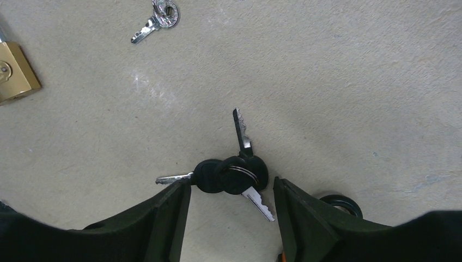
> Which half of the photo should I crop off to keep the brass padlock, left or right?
right
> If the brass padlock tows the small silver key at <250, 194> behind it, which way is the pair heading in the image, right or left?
left
